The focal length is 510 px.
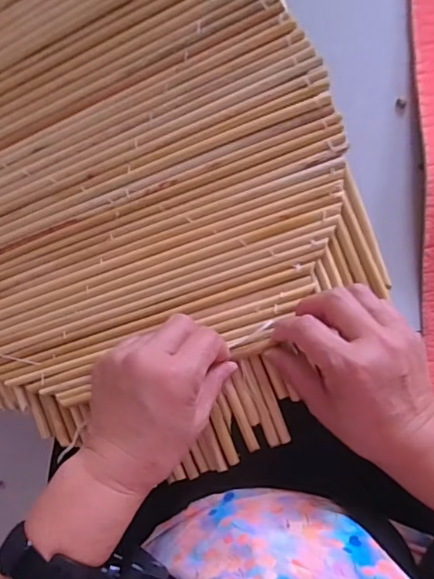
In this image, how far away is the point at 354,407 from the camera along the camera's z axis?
1.064 feet

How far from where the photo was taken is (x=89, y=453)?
1.012 feet

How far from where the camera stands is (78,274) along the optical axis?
0.397m

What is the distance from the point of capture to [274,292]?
15.00 inches

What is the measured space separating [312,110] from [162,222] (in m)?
0.129

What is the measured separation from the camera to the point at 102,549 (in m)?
0.285

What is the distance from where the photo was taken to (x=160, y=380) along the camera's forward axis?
11.63 inches

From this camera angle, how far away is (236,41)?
389 millimetres

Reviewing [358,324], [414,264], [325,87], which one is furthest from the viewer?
[414,264]

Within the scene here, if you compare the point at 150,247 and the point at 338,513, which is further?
the point at 150,247

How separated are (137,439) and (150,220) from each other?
0.173 metres

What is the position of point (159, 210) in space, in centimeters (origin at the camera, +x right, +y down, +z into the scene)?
(-4.4, -5.7, 39.3)

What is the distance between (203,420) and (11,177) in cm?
24.5

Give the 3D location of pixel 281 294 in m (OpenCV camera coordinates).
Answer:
(0.046, 0.006, 0.380)

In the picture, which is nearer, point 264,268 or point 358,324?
point 358,324

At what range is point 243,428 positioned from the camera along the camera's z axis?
0.380 m

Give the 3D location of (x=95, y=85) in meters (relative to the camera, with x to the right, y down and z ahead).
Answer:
(-0.092, -0.149, 0.402)

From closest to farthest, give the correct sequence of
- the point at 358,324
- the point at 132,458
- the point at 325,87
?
the point at 132,458
the point at 358,324
the point at 325,87

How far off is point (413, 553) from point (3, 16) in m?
0.493

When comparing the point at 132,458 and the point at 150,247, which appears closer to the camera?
the point at 132,458

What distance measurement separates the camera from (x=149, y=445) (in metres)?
0.294

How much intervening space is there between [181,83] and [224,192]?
3.26 inches

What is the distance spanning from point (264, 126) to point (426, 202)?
372 mm
